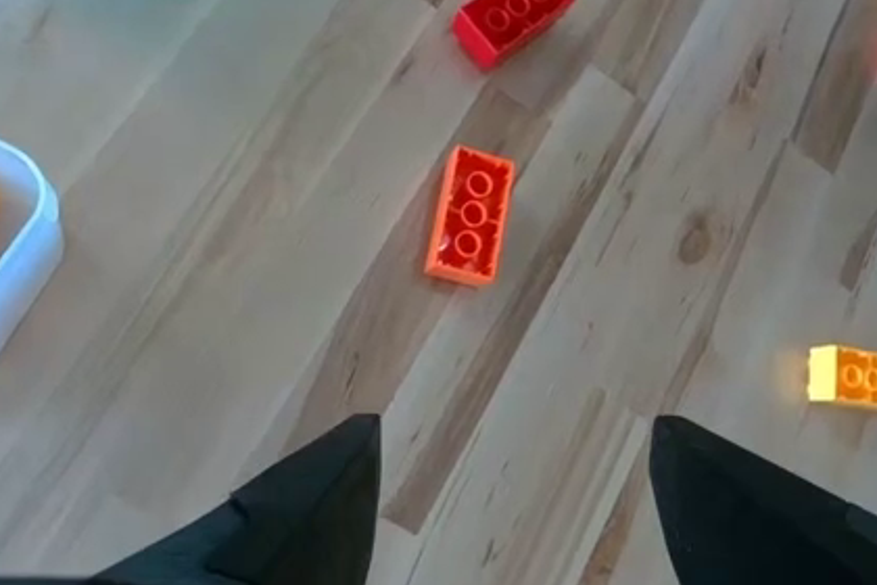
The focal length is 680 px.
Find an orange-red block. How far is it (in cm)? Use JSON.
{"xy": [468, 222], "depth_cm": 35.0}
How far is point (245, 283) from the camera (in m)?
0.33
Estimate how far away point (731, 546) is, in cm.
8.2
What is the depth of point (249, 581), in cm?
5.8
